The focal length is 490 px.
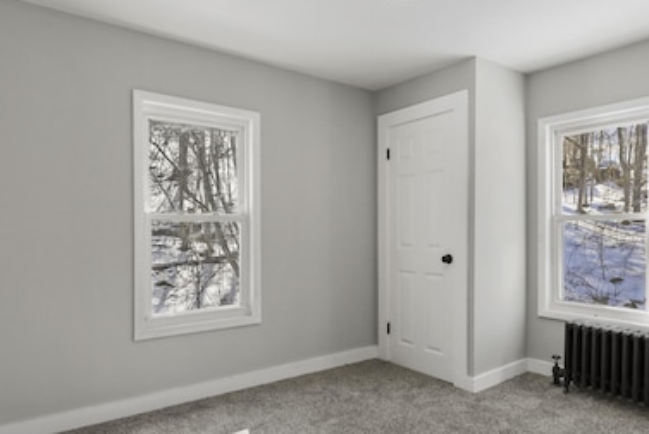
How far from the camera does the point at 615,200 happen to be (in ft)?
11.2

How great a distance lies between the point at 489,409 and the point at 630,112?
2289 millimetres

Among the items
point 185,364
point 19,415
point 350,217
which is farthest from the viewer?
point 350,217

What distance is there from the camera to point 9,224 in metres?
2.91

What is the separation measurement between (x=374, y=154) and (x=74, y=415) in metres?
3.02

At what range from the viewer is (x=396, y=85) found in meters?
4.29

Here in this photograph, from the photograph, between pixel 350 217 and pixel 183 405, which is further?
pixel 350 217

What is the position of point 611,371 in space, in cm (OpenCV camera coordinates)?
(195, 104, 306)

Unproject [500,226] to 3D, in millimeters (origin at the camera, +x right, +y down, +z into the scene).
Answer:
(1395, 78, 3702)

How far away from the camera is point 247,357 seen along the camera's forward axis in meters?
3.73

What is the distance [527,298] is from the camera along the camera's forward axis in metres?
3.90

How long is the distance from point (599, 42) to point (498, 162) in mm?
1063

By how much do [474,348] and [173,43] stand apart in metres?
3.04

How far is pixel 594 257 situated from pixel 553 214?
468 mm

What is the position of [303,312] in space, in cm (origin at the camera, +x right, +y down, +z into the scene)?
(-15, 80, 404)

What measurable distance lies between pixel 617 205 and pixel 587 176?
1.08ft

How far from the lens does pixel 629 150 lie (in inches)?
132

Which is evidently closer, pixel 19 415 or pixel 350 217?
pixel 19 415

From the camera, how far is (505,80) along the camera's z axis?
3775mm

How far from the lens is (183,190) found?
11.8 feet

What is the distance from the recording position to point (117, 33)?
3302mm

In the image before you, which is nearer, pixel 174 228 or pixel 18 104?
pixel 18 104

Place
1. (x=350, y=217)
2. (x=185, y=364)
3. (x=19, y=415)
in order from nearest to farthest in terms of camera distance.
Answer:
(x=19, y=415)
(x=185, y=364)
(x=350, y=217)
